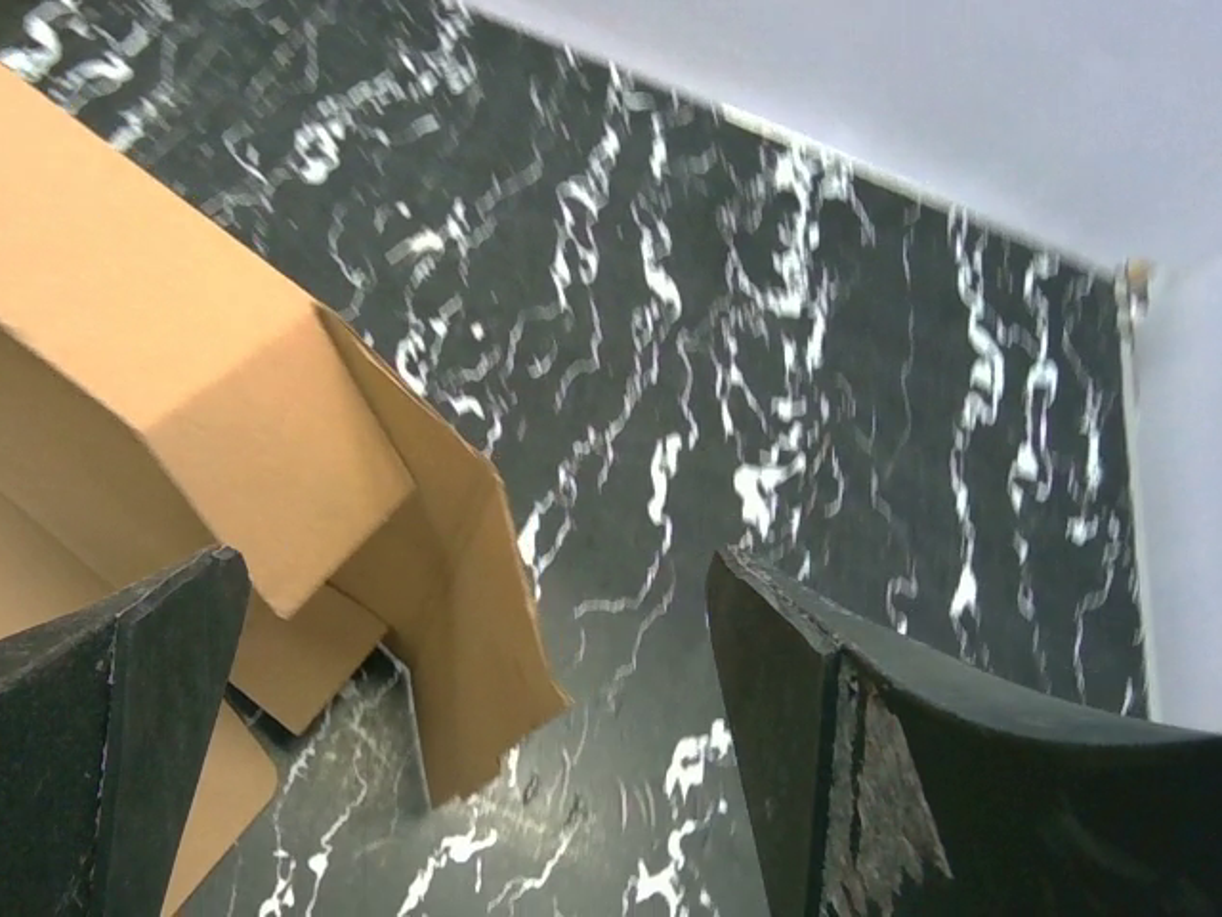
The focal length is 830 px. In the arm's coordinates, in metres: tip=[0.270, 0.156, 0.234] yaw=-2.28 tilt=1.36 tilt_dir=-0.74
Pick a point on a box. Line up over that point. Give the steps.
Box: at (44, 400)
Spot straight below the gripper: (395, 758)
Error right in the picture ≈ -0.171 m
Error up in the picture ≈ 0.153 m
Picture right, in the arm's axes = (cos(yaw), sin(yaw)) = (cos(-2.28), sin(-2.28)) = (-0.651, -0.759)
Picture up, in the arm's axes = (-sin(yaw), cos(yaw)) = (0.759, -0.651)
Move = error right × picture right + error up × picture up = -0.171 × (-0.651, -0.759) + 0.153 × (0.759, -0.651) = (0.227, 0.030) m
Goal = tip + move = (0.270, 0.156) + (0.227, 0.030) = (0.497, 0.186) m
Length of the move = √(0.227² + 0.030²) = 0.229 m
Lined up to begin with (within 0.02 m)? 0.229 ≥ 0.02, so no
